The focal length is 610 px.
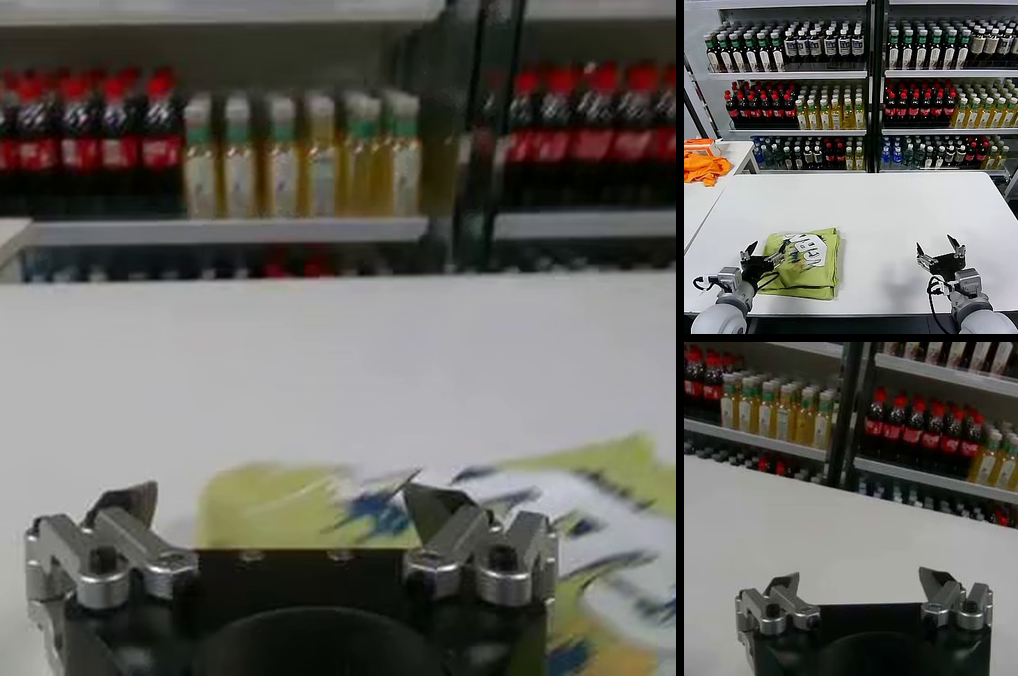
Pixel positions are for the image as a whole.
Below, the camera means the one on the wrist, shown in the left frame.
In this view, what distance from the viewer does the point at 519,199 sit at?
3.828 ft

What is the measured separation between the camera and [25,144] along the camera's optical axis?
0.964 metres

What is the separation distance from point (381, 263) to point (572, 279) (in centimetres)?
74.2

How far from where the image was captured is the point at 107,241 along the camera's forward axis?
3.404 feet

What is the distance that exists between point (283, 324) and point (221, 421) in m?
0.149

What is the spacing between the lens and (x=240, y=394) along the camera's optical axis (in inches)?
15.83

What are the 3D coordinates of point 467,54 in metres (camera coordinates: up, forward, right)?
(0.426, 0.952, 0.190)

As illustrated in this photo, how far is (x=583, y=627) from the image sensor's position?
25.1cm

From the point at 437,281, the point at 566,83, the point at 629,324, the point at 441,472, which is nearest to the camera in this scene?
the point at 441,472

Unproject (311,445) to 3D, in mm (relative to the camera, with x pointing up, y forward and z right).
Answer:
(-63, 354, -16)

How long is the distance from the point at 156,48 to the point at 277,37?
253 mm

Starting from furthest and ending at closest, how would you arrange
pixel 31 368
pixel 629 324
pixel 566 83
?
pixel 566 83
pixel 629 324
pixel 31 368

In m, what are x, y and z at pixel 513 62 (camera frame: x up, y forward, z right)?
(0.406, 0.947, 0.255)

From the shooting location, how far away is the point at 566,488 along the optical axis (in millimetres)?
337

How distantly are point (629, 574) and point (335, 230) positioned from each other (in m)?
0.870

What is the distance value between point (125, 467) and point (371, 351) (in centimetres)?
21.2

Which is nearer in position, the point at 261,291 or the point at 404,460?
the point at 404,460

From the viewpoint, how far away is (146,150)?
100.9 cm

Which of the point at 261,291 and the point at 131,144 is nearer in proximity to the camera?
the point at 261,291

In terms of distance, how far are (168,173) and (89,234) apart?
17.6cm

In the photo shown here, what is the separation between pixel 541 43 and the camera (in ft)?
4.393

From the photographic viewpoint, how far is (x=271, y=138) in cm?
105.4

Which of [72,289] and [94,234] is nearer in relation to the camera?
[72,289]
